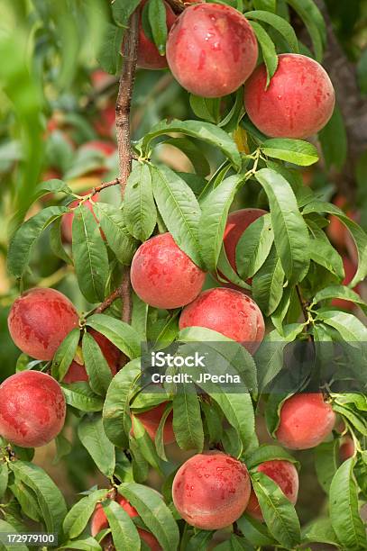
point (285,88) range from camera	1006 millimetres
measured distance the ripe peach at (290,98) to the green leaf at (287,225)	110 millimetres
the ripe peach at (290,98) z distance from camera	1006 millimetres
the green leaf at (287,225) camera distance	974 millimetres
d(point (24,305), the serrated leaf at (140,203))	143 millimetres
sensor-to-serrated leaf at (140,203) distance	1004 millimetres
